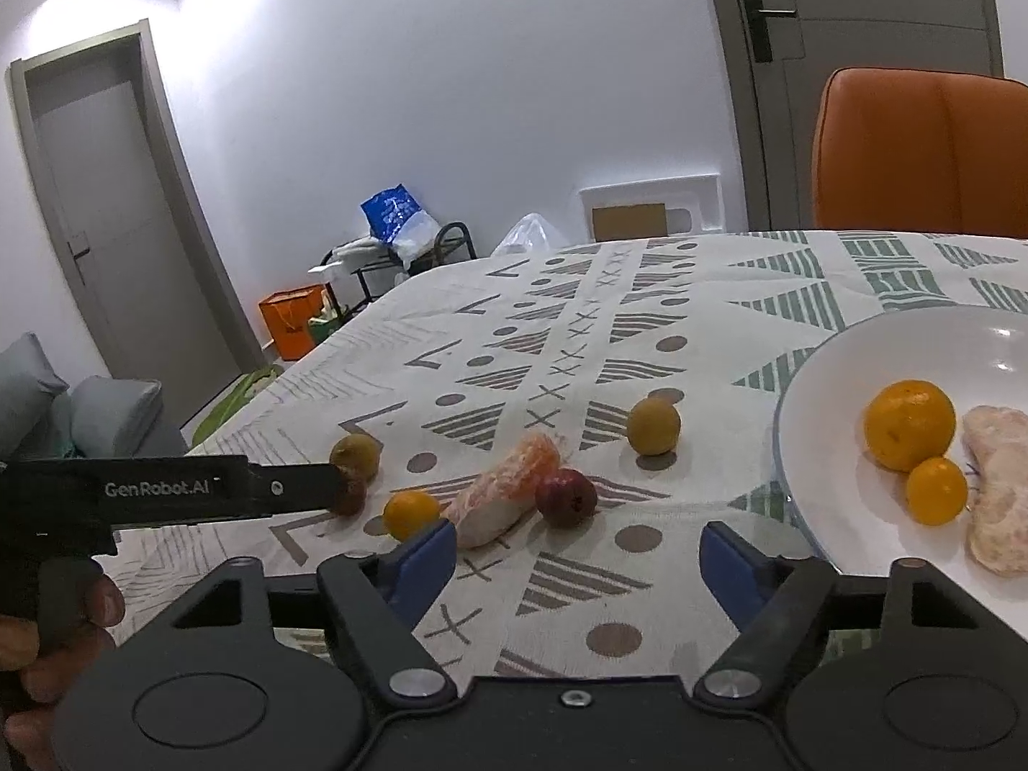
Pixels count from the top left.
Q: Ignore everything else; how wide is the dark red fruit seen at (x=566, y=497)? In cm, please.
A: 2.4 cm
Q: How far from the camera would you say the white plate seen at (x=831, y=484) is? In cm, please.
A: 17.9 cm
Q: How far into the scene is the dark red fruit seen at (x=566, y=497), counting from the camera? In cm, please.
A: 21.5 cm
